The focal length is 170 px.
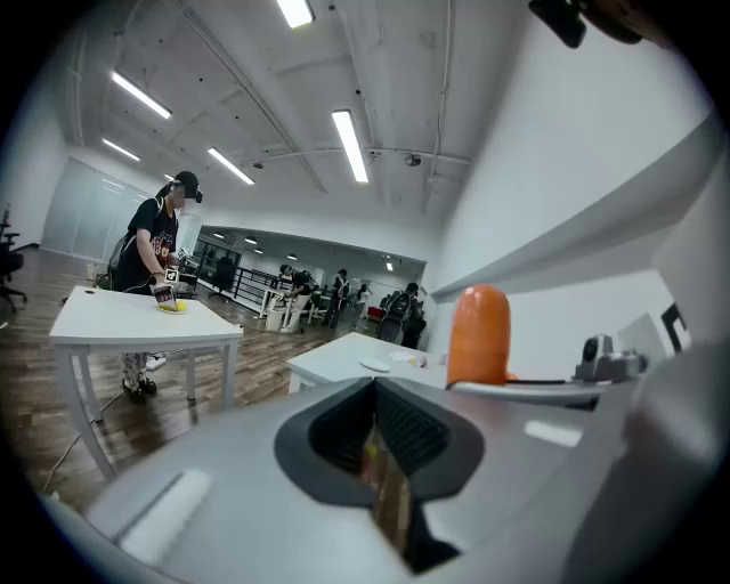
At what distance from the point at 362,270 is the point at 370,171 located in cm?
284.2

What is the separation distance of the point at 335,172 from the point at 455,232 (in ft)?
8.250

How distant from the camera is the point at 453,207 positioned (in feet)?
8.231

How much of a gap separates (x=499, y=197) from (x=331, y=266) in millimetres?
4639

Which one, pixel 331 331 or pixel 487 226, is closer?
pixel 487 226

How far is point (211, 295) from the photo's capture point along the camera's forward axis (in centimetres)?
355.2

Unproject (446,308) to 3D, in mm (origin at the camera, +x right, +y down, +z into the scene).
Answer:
(1180, 249, 2432)

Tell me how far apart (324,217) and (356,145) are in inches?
85.09

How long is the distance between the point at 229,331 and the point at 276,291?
308.5 cm

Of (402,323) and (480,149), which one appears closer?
(480,149)

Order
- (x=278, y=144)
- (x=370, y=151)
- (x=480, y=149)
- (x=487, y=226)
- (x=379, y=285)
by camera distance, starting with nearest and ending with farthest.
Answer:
(x=487, y=226) → (x=480, y=149) → (x=370, y=151) → (x=278, y=144) → (x=379, y=285)

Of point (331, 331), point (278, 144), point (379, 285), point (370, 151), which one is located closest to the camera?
point (370, 151)

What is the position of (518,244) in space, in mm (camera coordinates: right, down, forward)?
(795, -249, 720)

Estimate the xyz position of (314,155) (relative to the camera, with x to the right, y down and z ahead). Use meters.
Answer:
(-0.950, -2.437, 2.533)

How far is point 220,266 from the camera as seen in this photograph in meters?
3.496

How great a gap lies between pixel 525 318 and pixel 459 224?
5.367 feet

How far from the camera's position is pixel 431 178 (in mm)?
2058

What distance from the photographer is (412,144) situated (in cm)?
177.4

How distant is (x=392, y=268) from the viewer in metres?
4.917

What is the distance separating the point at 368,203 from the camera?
353.4 centimetres

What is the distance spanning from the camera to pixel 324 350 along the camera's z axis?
889 millimetres

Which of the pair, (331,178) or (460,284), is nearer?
(460,284)

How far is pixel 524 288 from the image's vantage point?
2.819 feet
